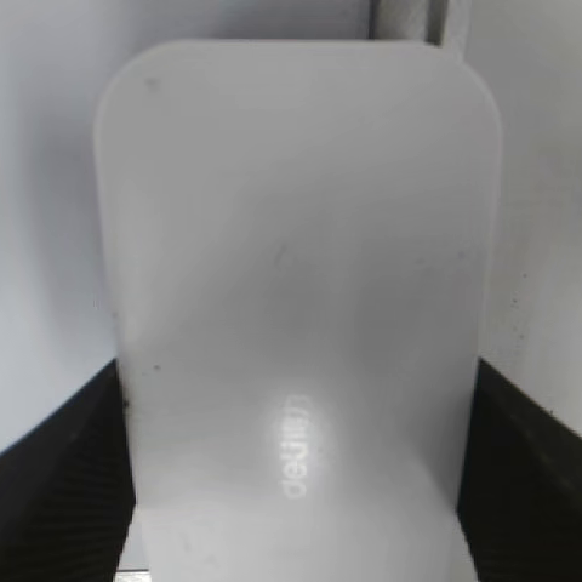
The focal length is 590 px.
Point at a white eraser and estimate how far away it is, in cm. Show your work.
Pixel: (297, 266)
Opposite edges: (114, 311), (480, 311)
Size in the image = 480 − 114 = 366 px
Real size ≈ 6.1 cm
Distance = focal length × real size / size in the image = 590 × 6.1 / 366 = 9.8 cm
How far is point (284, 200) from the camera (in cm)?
9.2
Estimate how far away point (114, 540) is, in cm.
9.9
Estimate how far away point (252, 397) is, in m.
0.103
